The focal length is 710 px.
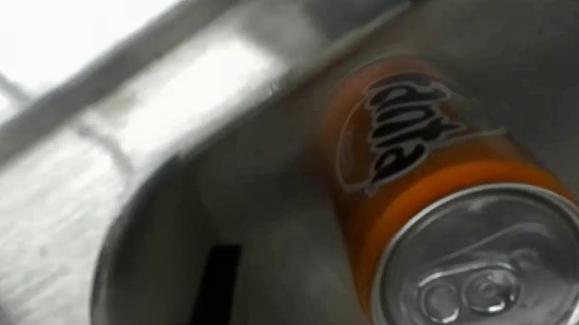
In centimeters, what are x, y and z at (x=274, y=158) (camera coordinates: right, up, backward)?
(-0.5, 0.1, -25.3)

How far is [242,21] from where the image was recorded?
0.375 feet

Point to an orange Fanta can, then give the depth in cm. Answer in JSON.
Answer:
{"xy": [451, 219], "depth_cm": 15.2}

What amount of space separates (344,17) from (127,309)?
75 millimetres

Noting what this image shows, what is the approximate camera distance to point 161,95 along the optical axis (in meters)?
0.119

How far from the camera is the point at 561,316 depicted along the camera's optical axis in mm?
163

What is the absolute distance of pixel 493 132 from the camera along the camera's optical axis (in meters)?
0.176

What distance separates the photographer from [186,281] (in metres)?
0.192

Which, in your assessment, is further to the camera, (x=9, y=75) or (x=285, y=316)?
(x=285, y=316)

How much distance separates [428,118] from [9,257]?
107mm

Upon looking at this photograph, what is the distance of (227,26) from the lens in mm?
115

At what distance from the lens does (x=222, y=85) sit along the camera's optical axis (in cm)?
11.9

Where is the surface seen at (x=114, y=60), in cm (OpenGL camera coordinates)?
(-2.7, 1.6, -11.4)

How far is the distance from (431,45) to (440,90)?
4.1cm

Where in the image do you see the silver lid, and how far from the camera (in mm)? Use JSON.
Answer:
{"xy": [489, 284], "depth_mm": 158}

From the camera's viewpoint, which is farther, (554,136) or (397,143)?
(554,136)

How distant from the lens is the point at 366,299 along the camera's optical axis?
160mm

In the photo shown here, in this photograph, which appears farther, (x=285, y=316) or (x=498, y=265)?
(x=285, y=316)

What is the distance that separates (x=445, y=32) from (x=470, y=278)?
0.110 meters
